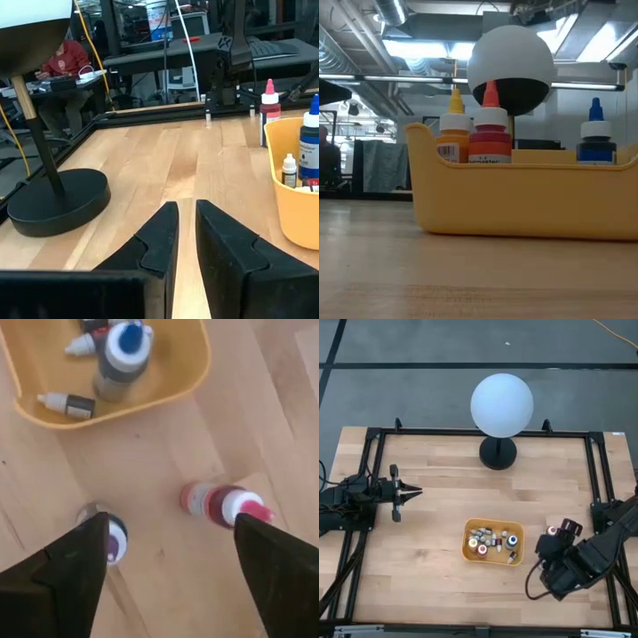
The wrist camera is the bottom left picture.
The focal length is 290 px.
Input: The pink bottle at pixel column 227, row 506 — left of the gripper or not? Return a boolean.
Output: False
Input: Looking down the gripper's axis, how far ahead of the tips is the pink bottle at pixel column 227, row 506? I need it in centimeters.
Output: Roughly 8.9 cm.
